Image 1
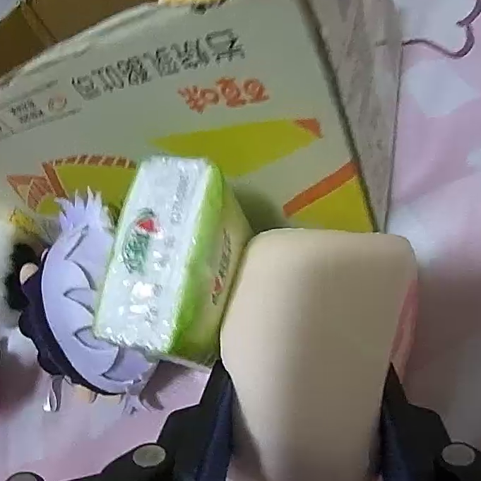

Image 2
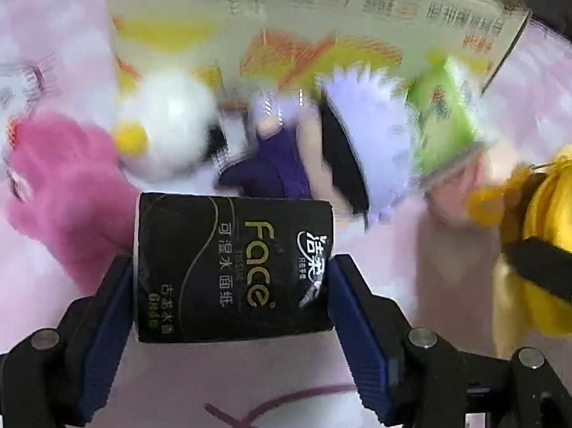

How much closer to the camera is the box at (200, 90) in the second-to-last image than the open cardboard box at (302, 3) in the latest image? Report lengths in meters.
0.07 m.
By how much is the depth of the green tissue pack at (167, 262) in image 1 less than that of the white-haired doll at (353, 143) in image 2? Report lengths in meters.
0.09 m.
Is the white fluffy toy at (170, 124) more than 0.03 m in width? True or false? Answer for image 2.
True.
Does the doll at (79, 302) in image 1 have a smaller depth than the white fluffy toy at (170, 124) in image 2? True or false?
True.
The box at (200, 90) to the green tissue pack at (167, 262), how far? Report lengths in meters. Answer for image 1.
0.05 m.
